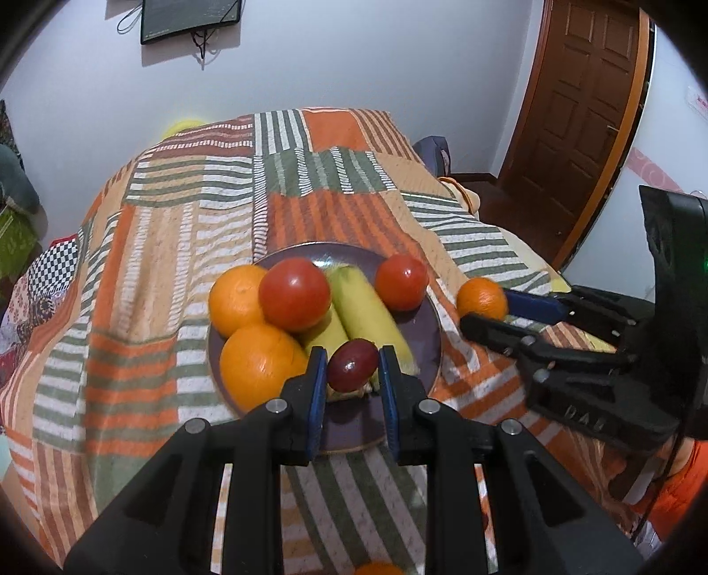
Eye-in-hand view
<question>Find the distance between pixel (150, 376) and the camera. In cm, please. Just the number.</question>
<answer>17.9</answer>
<question>Give me the difference in range between pixel (527, 415) and pixel (378, 500), the first being farther. In cm, please. Just the number.</question>
<answer>4.3</answer>
<question>Determine the distance from pixel (525, 97) to pixel (150, 376). In cm, please. Just the number.</question>
<answer>233.3</answer>
<question>Calculate the distance from pixel (378, 500) to pixel (527, 415). In cm, please. Just the number.</question>
<answer>14.3</answer>
<question>Tell me if pixel (525, 97) is beyond 90 cm from the camera.</question>
<answer>Yes.</answer>
<question>how far away is pixel (409, 95) from the camera in this shot
In cm, please. Just the number.</question>
<answer>118.7</answer>
<question>Estimate the distance between the camera and pixel (251, 387). In cm, please. Just the number.</question>
<answer>13.8</answer>
